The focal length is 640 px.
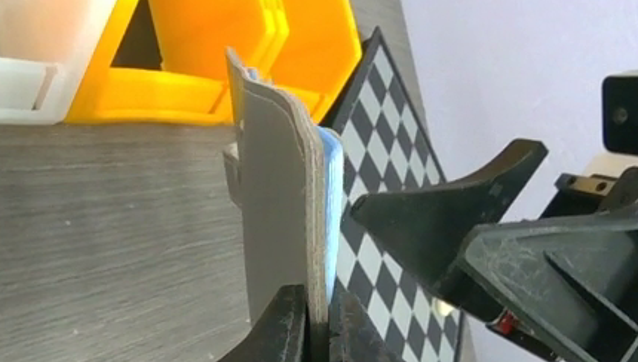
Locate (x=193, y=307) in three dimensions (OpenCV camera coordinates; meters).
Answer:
(-0.074, 0.076, 0.378)

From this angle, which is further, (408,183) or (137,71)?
(408,183)

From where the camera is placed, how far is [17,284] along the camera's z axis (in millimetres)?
283

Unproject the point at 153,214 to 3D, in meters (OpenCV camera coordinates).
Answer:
(-0.095, 0.019, 0.367)

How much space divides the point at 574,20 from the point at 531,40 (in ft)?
0.174

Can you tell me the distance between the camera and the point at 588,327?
0.246 metres

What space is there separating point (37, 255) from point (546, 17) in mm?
674

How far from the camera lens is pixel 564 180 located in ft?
1.110

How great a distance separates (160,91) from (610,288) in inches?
9.24

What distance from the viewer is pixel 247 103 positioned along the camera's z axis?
6.03 inches

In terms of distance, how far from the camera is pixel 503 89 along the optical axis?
0.808m

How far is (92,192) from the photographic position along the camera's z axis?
0.333 metres

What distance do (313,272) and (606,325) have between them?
6.67 inches

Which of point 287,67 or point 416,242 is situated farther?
point 287,67

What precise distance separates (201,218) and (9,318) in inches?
5.70

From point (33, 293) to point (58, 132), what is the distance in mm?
82

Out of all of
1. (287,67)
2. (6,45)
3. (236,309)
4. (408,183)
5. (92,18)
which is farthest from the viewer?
(408,183)

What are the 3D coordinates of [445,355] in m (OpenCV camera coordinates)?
(0.132, 0.182, 0.655)

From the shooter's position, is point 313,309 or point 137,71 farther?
point 137,71

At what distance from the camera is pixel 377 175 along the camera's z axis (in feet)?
1.976

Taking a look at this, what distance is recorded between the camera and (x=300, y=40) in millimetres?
491

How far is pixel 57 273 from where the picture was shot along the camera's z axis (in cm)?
30.2

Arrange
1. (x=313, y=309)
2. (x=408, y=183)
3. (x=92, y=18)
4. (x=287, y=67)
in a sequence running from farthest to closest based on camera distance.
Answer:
(x=408, y=183) > (x=287, y=67) > (x=92, y=18) > (x=313, y=309)
